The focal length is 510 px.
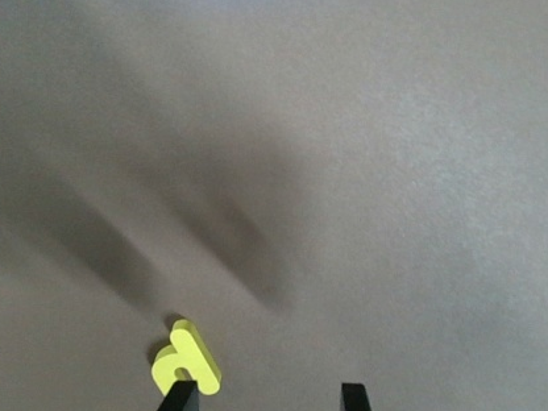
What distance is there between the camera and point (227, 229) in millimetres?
189

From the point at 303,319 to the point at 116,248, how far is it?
0.252 feet

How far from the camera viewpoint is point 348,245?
0.19m

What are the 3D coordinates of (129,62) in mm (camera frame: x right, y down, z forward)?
(-46, -46, 168)

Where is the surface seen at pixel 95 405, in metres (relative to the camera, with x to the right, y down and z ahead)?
(-0.076, 0.085, 0.215)

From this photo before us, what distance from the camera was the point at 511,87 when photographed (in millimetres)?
173

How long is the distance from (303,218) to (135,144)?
0.211ft

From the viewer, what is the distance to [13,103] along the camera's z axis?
17.2cm

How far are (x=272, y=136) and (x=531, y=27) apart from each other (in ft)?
0.30

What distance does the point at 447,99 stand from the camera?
17.4 cm

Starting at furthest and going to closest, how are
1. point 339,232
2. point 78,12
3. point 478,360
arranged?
point 478,360, point 339,232, point 78,12

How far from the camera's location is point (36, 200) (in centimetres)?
18.4

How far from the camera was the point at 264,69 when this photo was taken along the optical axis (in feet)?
0.56

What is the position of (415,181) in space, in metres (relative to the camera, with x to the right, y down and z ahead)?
(0.051, -0.009, 0.184)

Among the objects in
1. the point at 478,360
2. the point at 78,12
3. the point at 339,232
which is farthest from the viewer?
the point at 478,360

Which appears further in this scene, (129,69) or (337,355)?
(337,355)

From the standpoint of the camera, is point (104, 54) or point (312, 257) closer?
point (104, 54)

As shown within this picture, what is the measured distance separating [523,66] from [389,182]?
5.9 cm

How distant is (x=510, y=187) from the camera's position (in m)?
0.18

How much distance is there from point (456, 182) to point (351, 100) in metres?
0.05

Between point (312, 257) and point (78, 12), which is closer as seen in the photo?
point (78, 12)

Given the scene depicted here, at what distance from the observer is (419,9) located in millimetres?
164

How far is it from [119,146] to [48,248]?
0.05 metres
